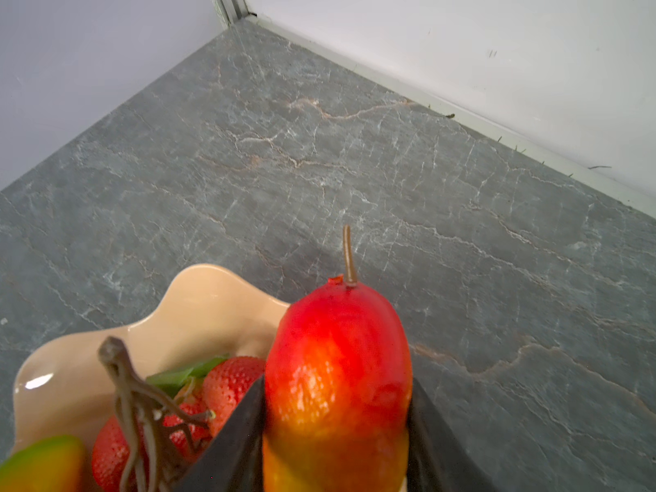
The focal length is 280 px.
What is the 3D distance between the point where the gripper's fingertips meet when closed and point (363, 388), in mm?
28

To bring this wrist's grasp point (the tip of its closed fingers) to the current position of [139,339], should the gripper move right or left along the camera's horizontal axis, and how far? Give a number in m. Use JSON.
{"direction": "left", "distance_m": 0.115}

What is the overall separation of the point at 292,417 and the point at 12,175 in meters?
0.527

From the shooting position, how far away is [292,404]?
75 mm

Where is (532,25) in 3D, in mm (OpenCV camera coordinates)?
(158, -160, 206)

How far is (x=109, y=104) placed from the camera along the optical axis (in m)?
0.403

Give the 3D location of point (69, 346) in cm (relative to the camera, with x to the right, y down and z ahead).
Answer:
(-14.6, 5.3, 15.9)

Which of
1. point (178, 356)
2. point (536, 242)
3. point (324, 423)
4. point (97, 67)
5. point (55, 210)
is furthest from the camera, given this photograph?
point (97, 67)

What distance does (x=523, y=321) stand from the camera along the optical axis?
7.38 inches

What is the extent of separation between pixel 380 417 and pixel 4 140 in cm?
53.2

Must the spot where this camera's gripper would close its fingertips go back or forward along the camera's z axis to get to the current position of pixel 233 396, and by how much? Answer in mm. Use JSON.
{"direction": "forward", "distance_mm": 32}

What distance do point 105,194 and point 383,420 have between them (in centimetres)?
34.6

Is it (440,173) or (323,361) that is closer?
(323,361)

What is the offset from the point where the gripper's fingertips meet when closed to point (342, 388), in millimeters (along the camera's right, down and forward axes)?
(4, -13, -24)

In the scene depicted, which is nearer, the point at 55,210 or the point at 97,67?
the point at 55,210

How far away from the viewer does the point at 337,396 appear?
0.072 m

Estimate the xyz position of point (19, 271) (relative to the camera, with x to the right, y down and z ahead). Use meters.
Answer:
(-0.296, 0.022, 0.270)

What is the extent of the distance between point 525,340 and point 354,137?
0.212m

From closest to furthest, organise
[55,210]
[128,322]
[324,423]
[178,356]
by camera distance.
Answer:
[324,423] < [178,356] < [128,322] < [55,210]

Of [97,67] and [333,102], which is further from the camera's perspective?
[97,67]

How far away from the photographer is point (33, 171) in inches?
12.91

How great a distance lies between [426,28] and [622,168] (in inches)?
8.16

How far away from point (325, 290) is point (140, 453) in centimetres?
9.6

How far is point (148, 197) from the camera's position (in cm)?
28.4

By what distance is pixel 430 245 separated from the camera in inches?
8.59

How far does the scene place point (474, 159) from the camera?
9.61 inches

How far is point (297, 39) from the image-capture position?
362 millimetres
